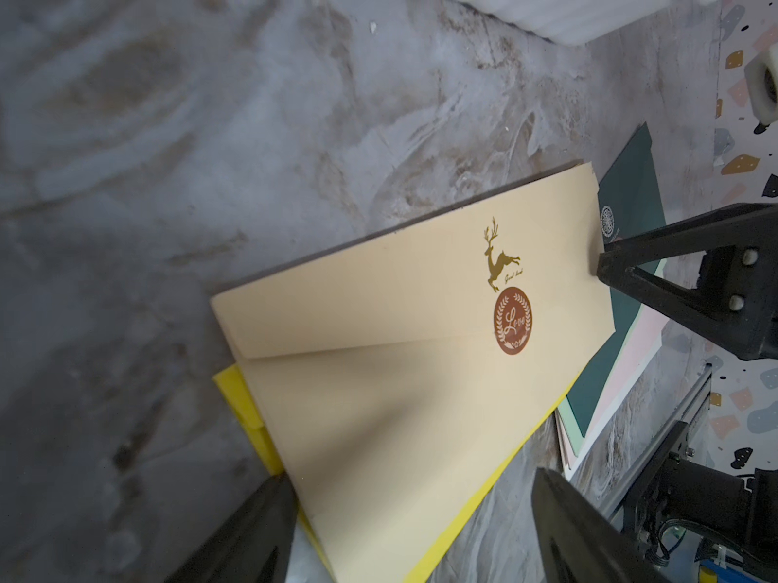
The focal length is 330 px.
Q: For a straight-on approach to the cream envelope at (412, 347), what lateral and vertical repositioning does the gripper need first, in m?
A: 0.001 left, 0.020 up
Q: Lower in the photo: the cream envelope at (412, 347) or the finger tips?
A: the finger tips
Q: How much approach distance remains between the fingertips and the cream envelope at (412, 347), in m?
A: 0.039
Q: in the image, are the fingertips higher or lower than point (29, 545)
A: higher
